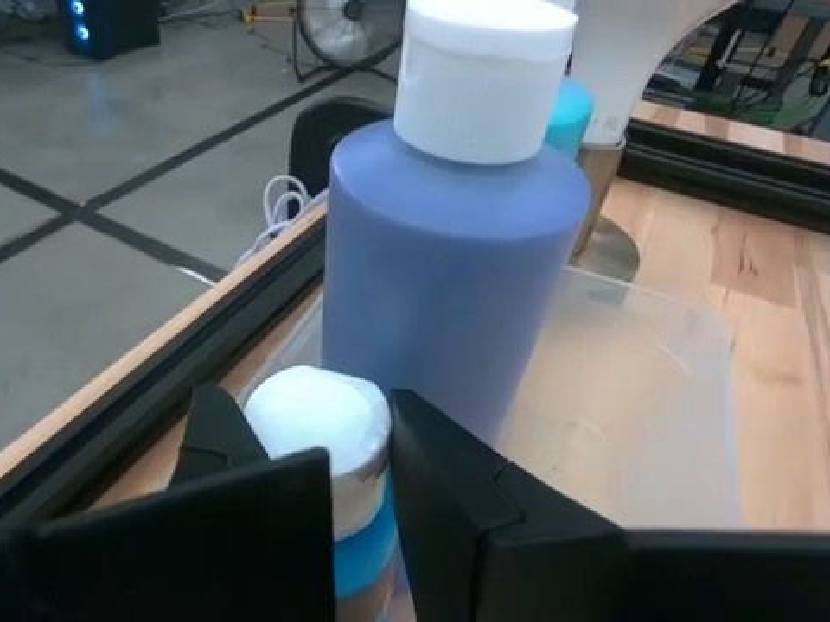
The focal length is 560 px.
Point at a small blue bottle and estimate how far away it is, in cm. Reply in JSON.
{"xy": [459, 199], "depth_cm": 9.1}
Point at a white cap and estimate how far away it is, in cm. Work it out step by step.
Pixel: (485, 45)
Endpoints: (401, 70), (558, 87)
Size in the image = √((558 - 401)² + (87 - 70)²) = 158 px
Actual size ≈ 2.5 cm
Distance from the camera = focal length × actual size / size in the image = 560 × 2.5 / 158 = 8.9 cm
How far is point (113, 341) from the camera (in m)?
1.416
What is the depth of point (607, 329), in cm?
28.0
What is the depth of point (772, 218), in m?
0.374
